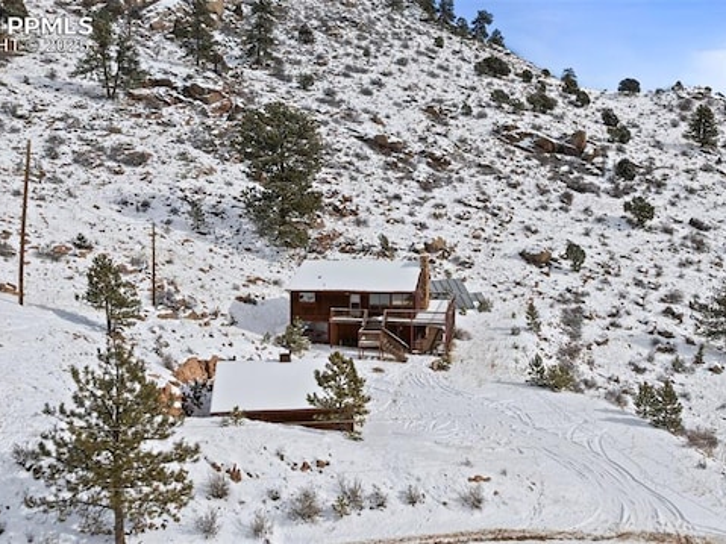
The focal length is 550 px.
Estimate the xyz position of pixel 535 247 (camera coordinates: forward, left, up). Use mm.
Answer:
(44215, -14020, 1965)

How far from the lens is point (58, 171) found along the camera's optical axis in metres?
41.2

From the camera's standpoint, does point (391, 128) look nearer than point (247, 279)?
No

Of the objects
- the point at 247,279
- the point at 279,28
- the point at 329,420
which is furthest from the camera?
the point at 279,28

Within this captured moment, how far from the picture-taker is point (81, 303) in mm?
27227

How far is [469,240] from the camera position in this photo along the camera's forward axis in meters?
45.5

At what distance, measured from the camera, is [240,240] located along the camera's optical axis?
3994cm

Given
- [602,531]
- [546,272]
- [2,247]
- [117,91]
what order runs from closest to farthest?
[602,531]
[2,247]
[546,272]
[117,91]

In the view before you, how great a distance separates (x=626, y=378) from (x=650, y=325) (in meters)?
7.91

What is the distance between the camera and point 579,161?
61.3 meters

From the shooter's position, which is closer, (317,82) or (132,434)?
(132,434)

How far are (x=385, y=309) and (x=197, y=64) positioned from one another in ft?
146

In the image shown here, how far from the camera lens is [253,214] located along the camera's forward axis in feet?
131

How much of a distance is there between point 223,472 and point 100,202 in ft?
95.7

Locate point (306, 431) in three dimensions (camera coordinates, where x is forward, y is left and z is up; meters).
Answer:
(18.90, 1.89, -5.41)

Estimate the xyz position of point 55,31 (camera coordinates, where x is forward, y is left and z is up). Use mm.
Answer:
(63295, 34219, 26867)

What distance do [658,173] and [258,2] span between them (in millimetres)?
55964

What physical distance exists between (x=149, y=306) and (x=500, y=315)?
69.5ft

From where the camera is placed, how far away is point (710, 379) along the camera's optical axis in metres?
28.9

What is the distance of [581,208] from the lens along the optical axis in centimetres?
5219

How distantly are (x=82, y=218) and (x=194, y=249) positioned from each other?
23.3 feet

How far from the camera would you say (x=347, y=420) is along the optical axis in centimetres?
1972

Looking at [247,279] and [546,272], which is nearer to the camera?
[247,279]
